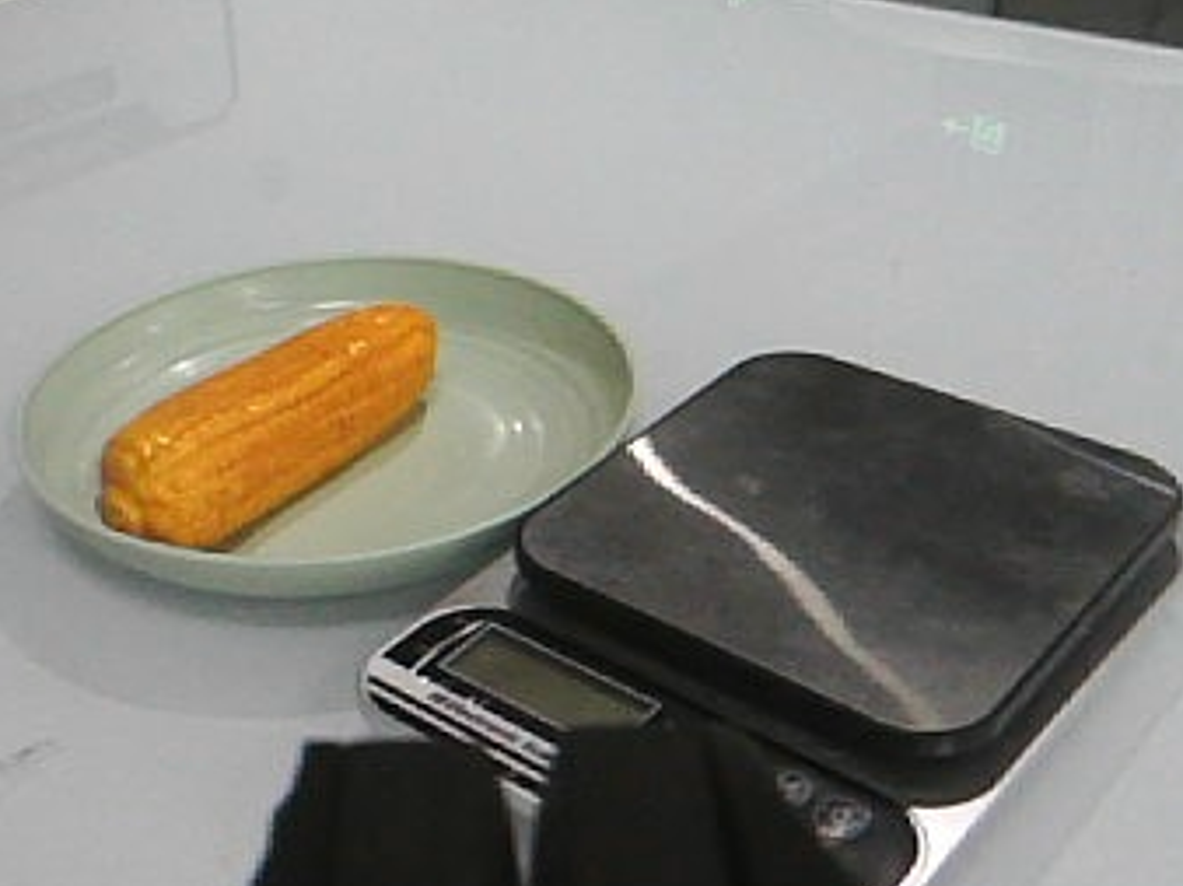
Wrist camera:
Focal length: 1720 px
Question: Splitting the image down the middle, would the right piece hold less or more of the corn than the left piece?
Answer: Less.

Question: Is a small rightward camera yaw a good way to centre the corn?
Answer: No.

